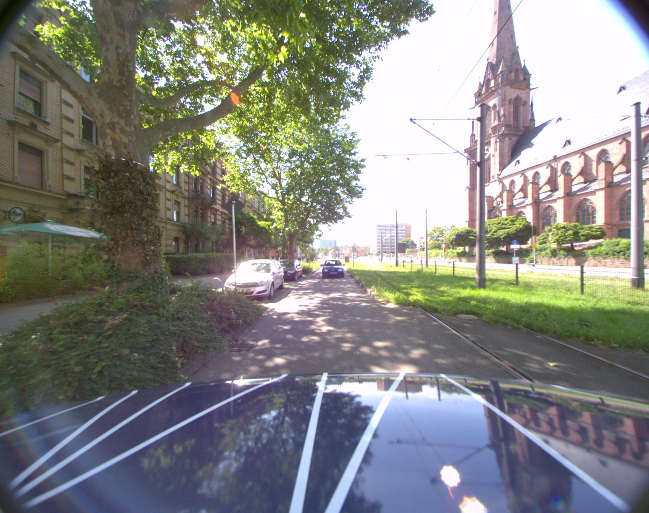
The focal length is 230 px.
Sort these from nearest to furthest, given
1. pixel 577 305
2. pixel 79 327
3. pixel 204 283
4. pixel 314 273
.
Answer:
pixel 79 327 → pixel 577 305 → pixel 204 283 → pixel 314 273

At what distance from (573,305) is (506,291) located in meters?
2.63

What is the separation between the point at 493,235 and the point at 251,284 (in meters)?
43.4

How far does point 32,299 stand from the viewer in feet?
24.1

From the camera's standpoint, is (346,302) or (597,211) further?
(597,211)

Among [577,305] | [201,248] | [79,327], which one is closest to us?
[79,327]

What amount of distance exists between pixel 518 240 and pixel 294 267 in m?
37.9

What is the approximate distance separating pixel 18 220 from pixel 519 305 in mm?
21060

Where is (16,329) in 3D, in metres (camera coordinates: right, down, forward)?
(-7.23, 1.63, 5.33)

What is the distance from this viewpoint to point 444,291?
31.9ft

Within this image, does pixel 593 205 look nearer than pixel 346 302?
No

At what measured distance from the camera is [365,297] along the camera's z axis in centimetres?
937

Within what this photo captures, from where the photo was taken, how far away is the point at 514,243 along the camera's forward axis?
3246 centimetres

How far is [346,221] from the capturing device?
2286 cm

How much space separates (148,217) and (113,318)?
1.94 m

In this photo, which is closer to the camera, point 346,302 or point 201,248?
point 346,302

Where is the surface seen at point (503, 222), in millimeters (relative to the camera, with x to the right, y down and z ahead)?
(29630, -6148, 37918)

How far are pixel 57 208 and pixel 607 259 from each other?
47179 mm

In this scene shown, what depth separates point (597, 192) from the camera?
117 ft

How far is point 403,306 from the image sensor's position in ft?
23.4

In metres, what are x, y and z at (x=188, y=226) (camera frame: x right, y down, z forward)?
(-14.59, -3.45, 24.32)

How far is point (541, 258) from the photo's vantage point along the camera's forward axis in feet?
105

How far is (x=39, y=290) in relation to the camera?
7.46 m
